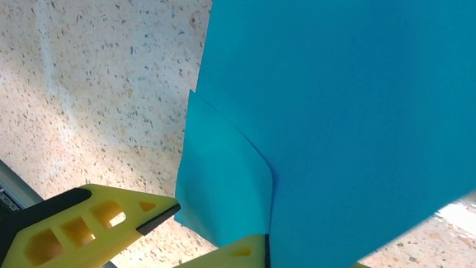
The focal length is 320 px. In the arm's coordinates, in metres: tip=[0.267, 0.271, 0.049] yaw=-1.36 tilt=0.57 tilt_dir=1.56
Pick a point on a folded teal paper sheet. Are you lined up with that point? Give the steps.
Folded teal paper sheet: pixel (371, 54)
Where the gripper would land: (326, 188)
Offset right in the picture ~ 0.013 m
Offset up in the picture ~ 0.052 m
Picture right, in the arm's axes = (cos(yaw), sin(yaw)) = (cos(-1.36), sin(-1.36)) = (0.209, -0.978)
Picture up, in the arm's axes = (-sin(yaw), cos(yaw)) = (0.978, 0.209)
Move = offset right * picture right + offset up * picture up = 0.013 * (0.209, -0.978) + 0.052 * (0.978, 0.209) = (0.054, -0.002) m
New position = tip + move = (0.267, 0.271) + (0.054, -0.002) = (0.321, 0.269) m
Length of the move = sqrt(0.054**2 + (-0.002)**2) = 0.054 m
Lined up (within 0.02 m)? 0.054 >= 0.02, so no
